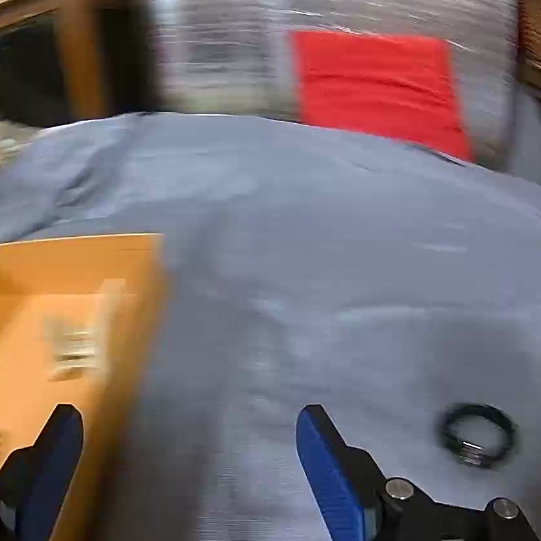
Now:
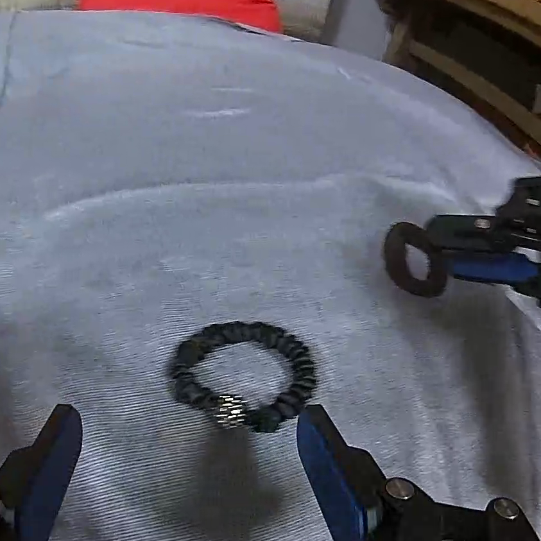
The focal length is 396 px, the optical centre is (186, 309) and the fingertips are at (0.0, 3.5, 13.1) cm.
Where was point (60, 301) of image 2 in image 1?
[356, 376]
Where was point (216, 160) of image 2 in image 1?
[446, 288]
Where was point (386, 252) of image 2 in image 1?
out of view
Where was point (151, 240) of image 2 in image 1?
[411, 342]
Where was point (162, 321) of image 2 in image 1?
[425, 396]
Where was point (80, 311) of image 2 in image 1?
[372, 384]
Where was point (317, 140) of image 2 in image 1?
[513, 277]
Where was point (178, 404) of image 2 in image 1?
[442, 448]
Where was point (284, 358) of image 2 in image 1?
[499, 427]
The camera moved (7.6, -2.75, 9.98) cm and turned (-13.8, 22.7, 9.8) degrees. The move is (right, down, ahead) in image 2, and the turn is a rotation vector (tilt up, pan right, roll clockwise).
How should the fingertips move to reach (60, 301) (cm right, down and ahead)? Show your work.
In image 1: (356, 376)
Lens distortion: too large to triangulate
Depth by eye ~ 19.0 cm
Right of the camera ~ -6.3 cm
Down from the camera ~ -0.4 cm
From the fingertips = (right, down, depth) - fingertips = (-6.3, -0.4, 19.0) - (0.0, 3.5, 13.1) = (-6.3, -3.9, 5.9) cm
Would closing now pinch that exact spot? no
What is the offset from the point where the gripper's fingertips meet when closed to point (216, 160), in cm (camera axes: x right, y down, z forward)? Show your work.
In image 1: (446, 288)
Lens distortion: too large to triangulate
Depth by eye ~ 26.4 cm
Right of the camera ~ 2.1 cm
Down from the camera ~ -10.5 cm
From the fingertips = (right, down, depth) - fingertips = (2.1, -10.5, 26.4) - (0.0, 3.5, 13.1) = (2.1, -14.0, 13.3) cm
Would closing now pinch that exact spot? no
